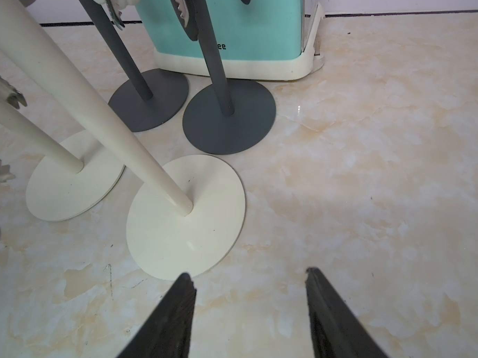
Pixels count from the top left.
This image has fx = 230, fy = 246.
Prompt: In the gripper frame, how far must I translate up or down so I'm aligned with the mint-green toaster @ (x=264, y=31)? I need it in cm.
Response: Moving 8.2 cm up aligns it.

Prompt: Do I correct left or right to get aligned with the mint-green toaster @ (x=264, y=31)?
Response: Right, judging by the image.

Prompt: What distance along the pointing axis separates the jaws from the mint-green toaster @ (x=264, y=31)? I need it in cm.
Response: The mint-green toaster @ (x=264, y=31) is 27.6 cm ahead.

